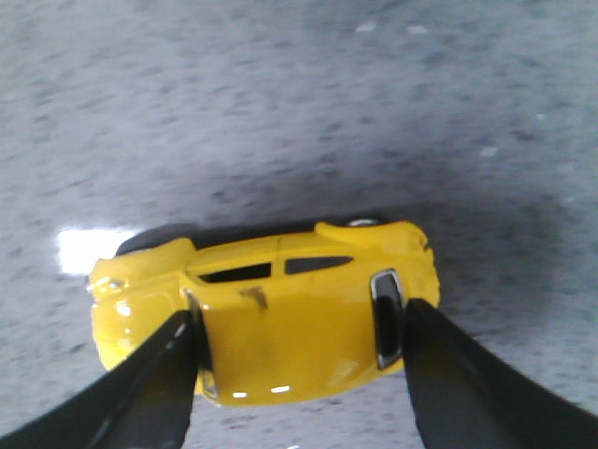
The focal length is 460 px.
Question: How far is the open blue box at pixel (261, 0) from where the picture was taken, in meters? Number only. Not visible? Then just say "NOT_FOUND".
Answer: NOT_FOUND

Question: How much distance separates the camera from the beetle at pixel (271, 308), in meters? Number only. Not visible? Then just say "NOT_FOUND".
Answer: 0.109

